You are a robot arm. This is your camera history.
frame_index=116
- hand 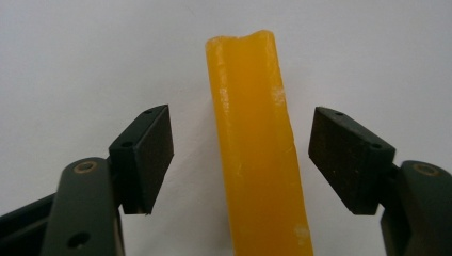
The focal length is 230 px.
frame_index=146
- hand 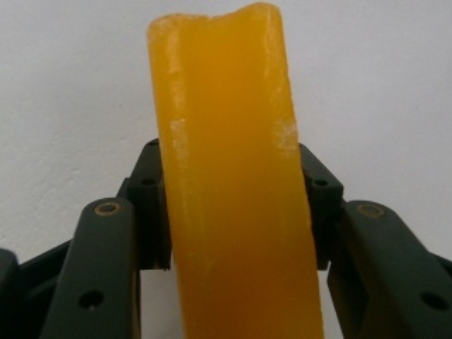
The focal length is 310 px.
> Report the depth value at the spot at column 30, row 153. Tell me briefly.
Its depth is about 0.123 metres.
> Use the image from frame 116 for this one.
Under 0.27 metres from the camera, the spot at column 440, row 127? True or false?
True.
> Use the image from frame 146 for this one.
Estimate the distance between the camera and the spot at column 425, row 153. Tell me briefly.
0.138 metres from the camera.
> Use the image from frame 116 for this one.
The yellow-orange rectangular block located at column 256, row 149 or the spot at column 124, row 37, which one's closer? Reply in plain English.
The yellow-orange rectangular block located at column 256, row 149, it seems.
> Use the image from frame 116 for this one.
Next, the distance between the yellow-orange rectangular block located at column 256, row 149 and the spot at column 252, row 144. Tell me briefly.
It's about 0.002 metres.
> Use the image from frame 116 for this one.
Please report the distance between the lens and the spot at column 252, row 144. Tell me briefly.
Depth: 0.086 metres.
